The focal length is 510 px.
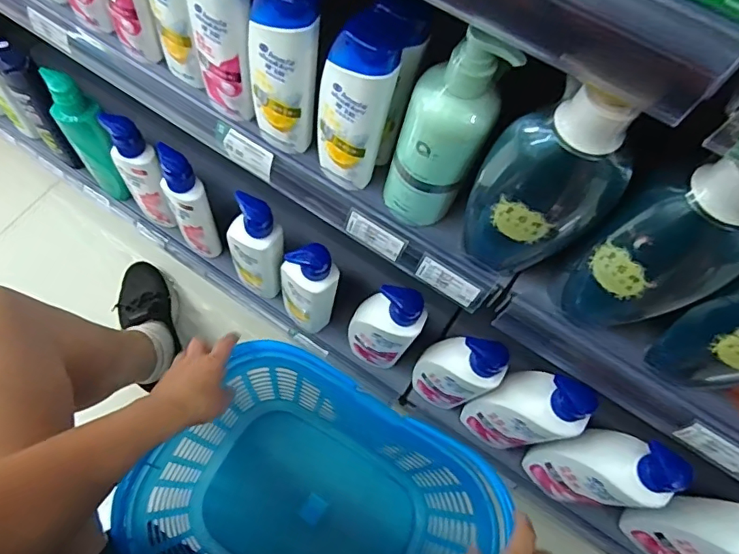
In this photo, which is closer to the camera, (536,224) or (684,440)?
(536,224)

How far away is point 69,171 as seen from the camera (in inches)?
31.63

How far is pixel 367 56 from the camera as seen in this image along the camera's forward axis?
1.169 feet

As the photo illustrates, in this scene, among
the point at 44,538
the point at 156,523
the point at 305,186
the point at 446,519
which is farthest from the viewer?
the point at 446,519

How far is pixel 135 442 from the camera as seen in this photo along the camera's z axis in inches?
15.55

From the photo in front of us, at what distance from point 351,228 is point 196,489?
1.667 feet

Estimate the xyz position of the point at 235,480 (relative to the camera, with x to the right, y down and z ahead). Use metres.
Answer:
(-0.209, 0.317, 0.770)

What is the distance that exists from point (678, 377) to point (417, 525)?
471 mm

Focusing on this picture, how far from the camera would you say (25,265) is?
960mm

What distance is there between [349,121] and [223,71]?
13.6 cm

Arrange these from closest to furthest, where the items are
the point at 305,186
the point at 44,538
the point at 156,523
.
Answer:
the point at 44,538 < the point at 305,186 < the point at 156,523

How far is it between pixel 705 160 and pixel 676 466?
13.03 inches

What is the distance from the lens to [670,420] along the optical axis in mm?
498

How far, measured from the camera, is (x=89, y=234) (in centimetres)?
104.6

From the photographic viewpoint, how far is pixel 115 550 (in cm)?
49.0

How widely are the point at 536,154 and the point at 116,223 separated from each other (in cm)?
98.3

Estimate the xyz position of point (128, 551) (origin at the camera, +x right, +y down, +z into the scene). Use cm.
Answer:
(-25.0, 28.5, 49.9)

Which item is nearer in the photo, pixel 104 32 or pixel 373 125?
pixel 373 125

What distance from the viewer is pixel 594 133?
0.326 m

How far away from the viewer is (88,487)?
35.7 cm

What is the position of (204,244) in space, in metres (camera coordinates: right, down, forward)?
(-0.243, -0.048, 0.726)

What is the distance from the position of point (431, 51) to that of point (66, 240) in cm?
92.9

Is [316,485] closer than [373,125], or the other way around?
[373,125]
